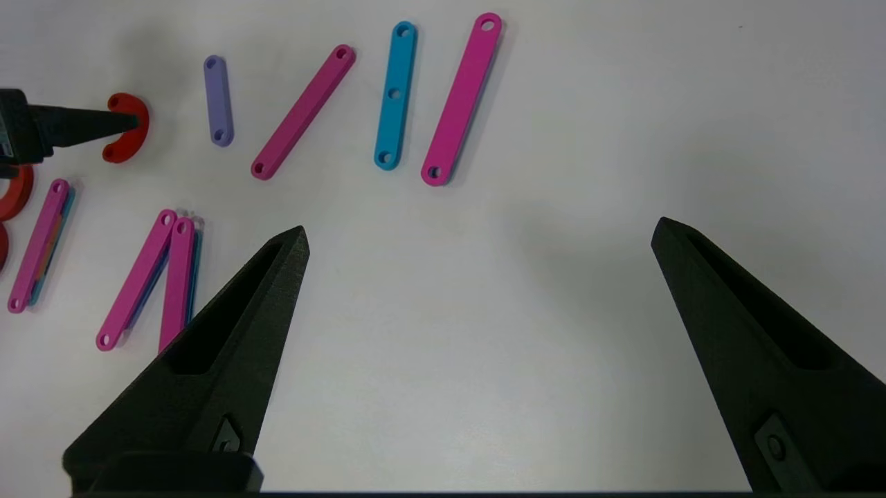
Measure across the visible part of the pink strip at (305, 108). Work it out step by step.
Real size ≈ 12.8 cm
Opposite edges: (256, 177), (350, 47)
Size in pixels = sqrt((350 - 256)^2 + (177 - 47)^2) = 160 px
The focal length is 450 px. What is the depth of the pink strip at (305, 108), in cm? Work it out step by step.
Distance = focal length * real size / size in pixels = 450 * 12.8 / 160 = 36.0 cm
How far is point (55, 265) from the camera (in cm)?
41.9
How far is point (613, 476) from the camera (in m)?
0.258
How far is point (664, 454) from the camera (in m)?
0.253
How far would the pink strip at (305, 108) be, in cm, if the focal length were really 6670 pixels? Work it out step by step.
Distance = focal length * real size / size in pixels = 6670 * 12.8 / 160 = 533.6 cm
